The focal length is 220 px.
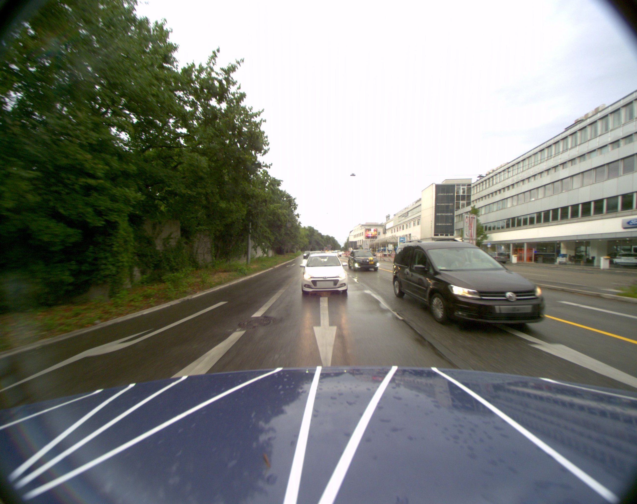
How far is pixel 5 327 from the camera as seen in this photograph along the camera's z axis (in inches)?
205

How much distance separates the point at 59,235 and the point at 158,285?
5855 millimetres

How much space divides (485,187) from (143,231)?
62393 millimetres

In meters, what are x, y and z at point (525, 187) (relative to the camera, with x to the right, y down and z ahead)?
(30.89, -10.07, 33.65)

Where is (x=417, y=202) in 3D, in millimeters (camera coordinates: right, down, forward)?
(30695, -16390, 70136)

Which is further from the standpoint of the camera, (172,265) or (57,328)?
(172,265)

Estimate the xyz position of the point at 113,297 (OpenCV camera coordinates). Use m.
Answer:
(-6.49, 1.36, 7.03)

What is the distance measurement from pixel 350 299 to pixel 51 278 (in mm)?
8227

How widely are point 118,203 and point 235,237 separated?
546 inches

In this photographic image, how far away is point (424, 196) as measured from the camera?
63065mm

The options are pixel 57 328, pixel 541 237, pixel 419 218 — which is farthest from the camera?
pixel 419 218

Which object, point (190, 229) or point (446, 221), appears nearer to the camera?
point (190, 229)

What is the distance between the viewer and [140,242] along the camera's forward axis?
1025 cm

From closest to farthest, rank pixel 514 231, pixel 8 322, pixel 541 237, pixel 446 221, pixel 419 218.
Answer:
pixel 8 322 → pixel 541 237 → pixel 514 231 → pixel 446 221 → pixel 419 218

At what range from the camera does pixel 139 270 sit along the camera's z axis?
10.3m

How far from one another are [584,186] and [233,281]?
3759 cm

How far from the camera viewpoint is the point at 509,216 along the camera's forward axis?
3690 cm

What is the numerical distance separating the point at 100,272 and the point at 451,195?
6551 centimetres

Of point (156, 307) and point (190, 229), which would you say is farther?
point (190, 229)

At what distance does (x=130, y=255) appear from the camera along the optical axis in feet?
24.6

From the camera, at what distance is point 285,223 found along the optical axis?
31.6 meters

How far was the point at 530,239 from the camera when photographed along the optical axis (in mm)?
32323

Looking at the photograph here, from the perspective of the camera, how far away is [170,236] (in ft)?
37.8
